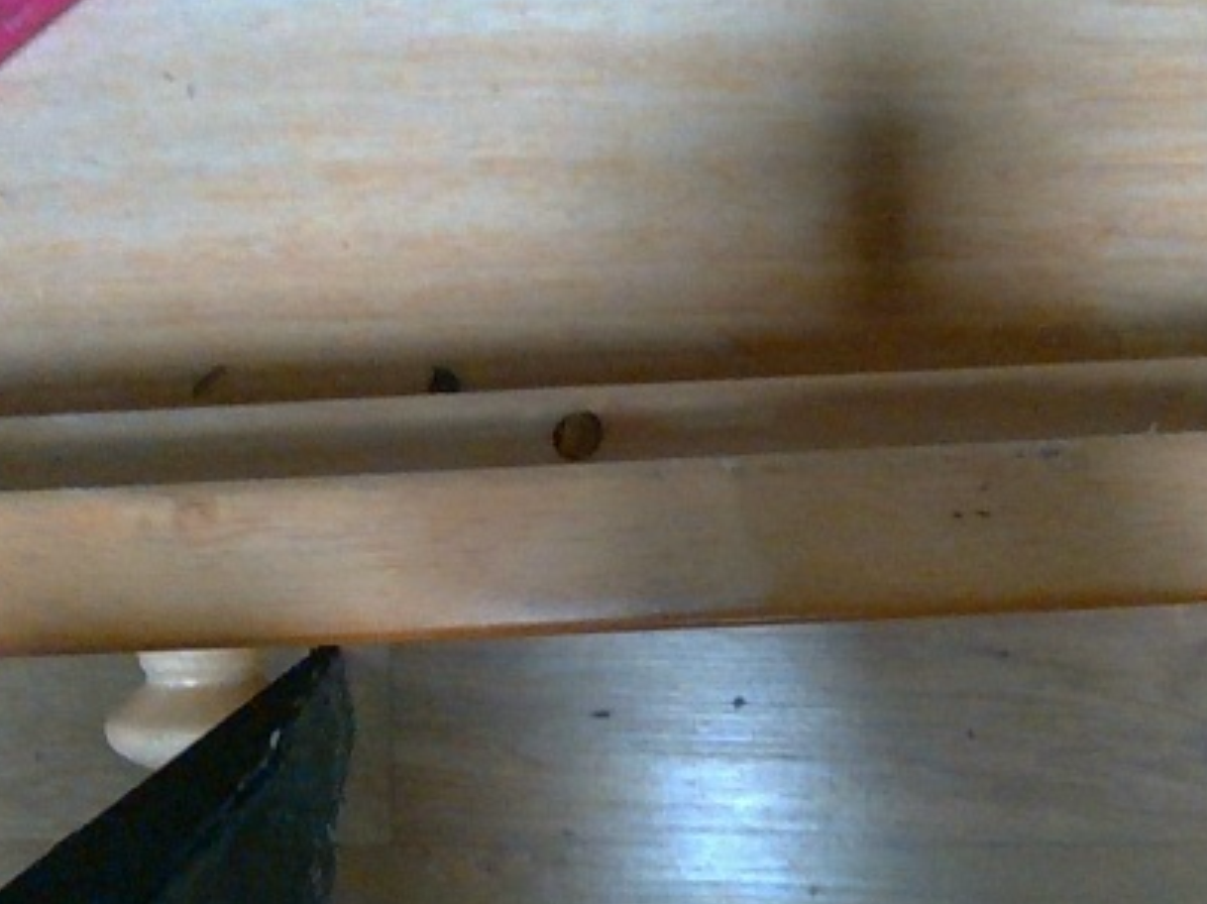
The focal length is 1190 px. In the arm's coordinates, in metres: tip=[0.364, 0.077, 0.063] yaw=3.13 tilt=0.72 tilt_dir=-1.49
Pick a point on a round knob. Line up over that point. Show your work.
Round knob: pixel (185, 709)
Going straight down, the gripper lands at: (802, 652)
Error right in the image ≈ -0.085 m
Error up in the image ≈ -0.008 m
Image right, in the arm's axes = (cos(yaw), sin(yaw)) = (cos(3.13), sin(3.13)) = (-1.000, 0.012)
Image up, in the arm's axes = (-sin(yaw), cos(yaw)) = (-0.012, -1.000)
Move = error right × image right + error up × image up = -0.085 × (-1.000, 0.012) + (-0.008) × (-0.012, -1.000) = (0.085, 0.007) m
Target = tip + move = (0.364, 0.077) + (0.085, 0.007) = (0.449, 0.084) m
Length of the move = √(0.085² + 0.007²) = 0.085 m
Lined up to begin with (within 0.02 m)? 0.085 ≥ 0.02, so no
